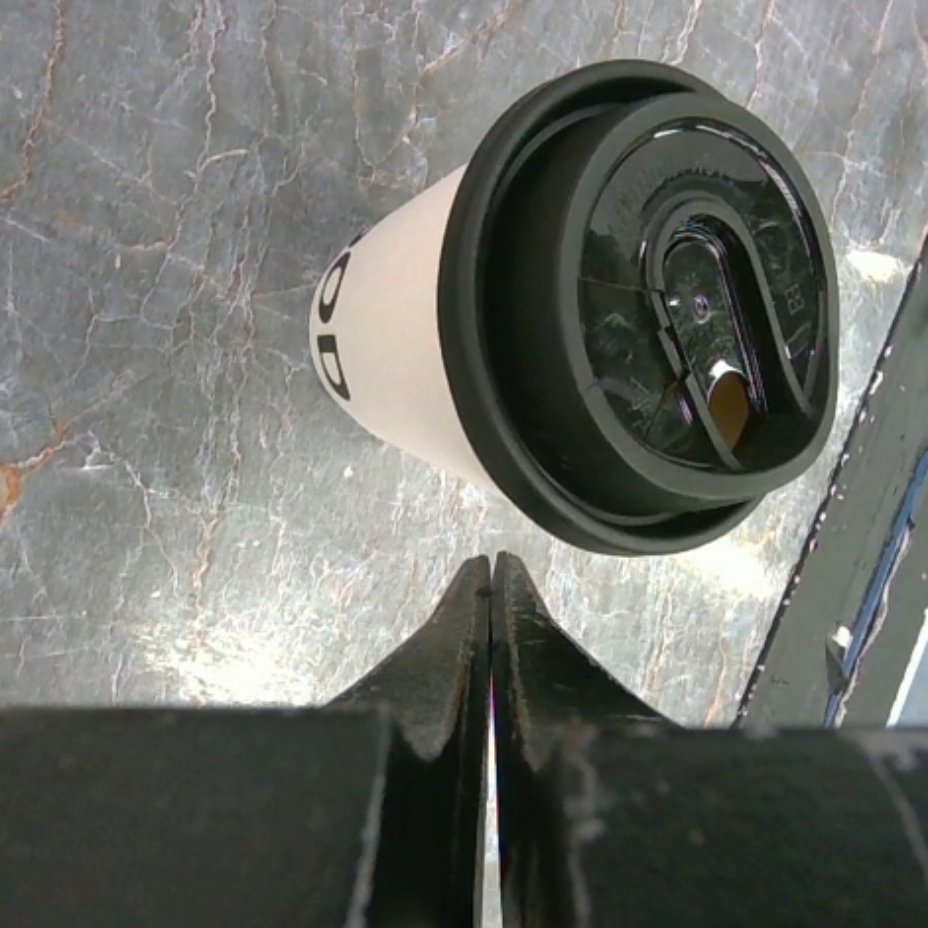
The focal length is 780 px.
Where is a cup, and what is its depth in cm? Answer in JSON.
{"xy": [592, 324], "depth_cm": 12.0}
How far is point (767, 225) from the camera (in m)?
0.139
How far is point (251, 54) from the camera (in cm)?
20.3
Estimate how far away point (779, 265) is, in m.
0.142
